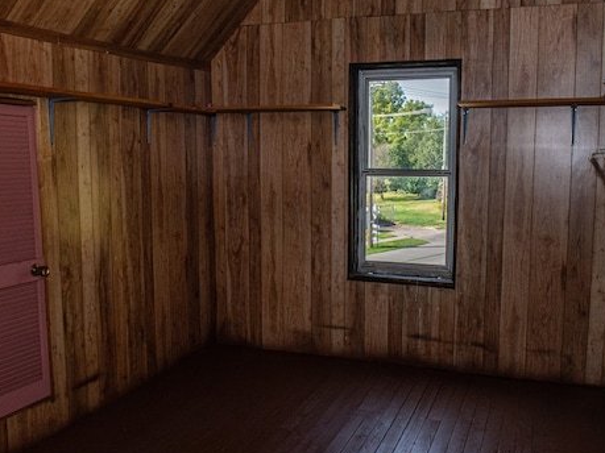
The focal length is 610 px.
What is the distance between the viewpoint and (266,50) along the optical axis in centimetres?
440

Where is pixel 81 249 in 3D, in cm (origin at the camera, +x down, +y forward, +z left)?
(13, 346, 123)

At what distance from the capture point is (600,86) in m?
3.63

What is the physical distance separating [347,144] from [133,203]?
58.4 inches

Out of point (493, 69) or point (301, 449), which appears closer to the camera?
point (301, 449)

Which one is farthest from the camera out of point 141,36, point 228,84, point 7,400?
point 228,84

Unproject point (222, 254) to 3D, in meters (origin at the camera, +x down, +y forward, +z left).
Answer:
(0.22, 4.73, 0.62)

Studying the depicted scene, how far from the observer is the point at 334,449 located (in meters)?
3.09

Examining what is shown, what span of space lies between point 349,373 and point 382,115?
1.80 metres

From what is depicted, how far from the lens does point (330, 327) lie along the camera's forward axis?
4454mm

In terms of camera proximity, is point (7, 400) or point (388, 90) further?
point (388, 90)

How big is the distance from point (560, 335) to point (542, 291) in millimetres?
302

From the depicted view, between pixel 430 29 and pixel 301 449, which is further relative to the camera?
pixel 430 29

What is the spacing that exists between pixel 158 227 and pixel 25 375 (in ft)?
4.26

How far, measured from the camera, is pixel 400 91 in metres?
4.18

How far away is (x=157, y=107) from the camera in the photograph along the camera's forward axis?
383 cm

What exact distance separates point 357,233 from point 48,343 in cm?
213

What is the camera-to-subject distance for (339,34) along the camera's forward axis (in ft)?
13.7

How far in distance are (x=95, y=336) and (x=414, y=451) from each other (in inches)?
75.2

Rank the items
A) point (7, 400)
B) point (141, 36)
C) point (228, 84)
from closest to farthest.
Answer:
point (7, 400), point (141, 36), point (228, 84)

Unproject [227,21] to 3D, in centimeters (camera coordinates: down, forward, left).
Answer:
(-143, 428, 52)

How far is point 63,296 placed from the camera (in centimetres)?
336

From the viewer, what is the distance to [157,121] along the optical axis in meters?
4.05
